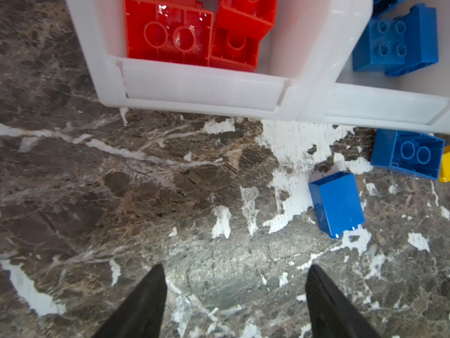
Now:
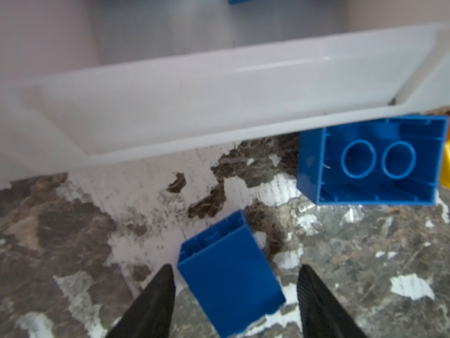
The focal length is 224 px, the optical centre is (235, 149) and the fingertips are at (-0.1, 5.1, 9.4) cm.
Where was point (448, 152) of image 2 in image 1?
[442, 159]
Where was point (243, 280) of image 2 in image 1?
[347, 202]
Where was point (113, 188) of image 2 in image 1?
[282, 144]
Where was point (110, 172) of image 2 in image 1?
[283, 135]
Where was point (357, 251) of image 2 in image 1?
[393, 211]
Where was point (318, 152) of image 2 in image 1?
[393, 140]
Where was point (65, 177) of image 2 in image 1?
[261, 132]
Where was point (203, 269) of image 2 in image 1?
[330, 191]
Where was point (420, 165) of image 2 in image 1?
[432, 160]
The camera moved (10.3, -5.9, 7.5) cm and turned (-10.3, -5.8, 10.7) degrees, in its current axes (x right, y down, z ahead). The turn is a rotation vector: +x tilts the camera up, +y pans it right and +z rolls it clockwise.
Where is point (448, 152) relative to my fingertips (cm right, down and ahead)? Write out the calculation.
Match in image 1: (442, 159)
Lens distortion: small
Without the rotation = (442, 159) rotated by (10.3, 5.8, -10.7) degrees = (489, 71)
Disparity in y = 71 - 152 = -81 px
Pixels from centre = 71 - 149 = -78 px
Depth = (focal length · move down - pixels from centre · move ahead) / disparity = (224 · (-5.9) - (-78) · 7.5) / (-81) = (-1321.6 - (-585)) / (-81) = -736.6 / (-81) = 9.1 cm
Right of the camera = (x - centre x) · depth / focal length = (448 - 235) · 9.1 / 224 = 8.7 cm
Down from the camera = (y - centre y) · depth / focal length = (152 - 149) · 9.1 / 224 = 0.1 cm
From the fingertips = (right, down, depth) - fingertips = (8.7, 0.1, 9.1) - (-0.1, 5.1, 9.4) = (8.8, -5.0, -0.3) cm
Between the fingers? no
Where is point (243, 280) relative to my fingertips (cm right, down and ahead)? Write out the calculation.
Match in image 1: (347, 202)
Lens distortion: small
Without the rotation = (347, 202) rotated by (10.3, 5.8, -10.7) degrees = (379, 138)
Disparity in y = 138 - 280 = -142 px
Pixels from centre = 138 - 149 = -11 px
Depth = (focal length · move down - pixels from centre · move ahead) / disparity = (224 · (-5.9) - (-11) · 7.5) / (-142) = (-1321.6 - (-82.5)) / (-142) = -1239.1 / (-142) = 8.7 cm
Right of the camera ≈ 0.3 cm
Down from the camera ≈ 4.8 cm
From the fingertips = (right, down, depth) - fingertips = (0.3, 4.8, 8.7) - (-0.1, 5.1, 9.4) = (0.4, -0.3, -0.7) cm
Between the fingers? yes
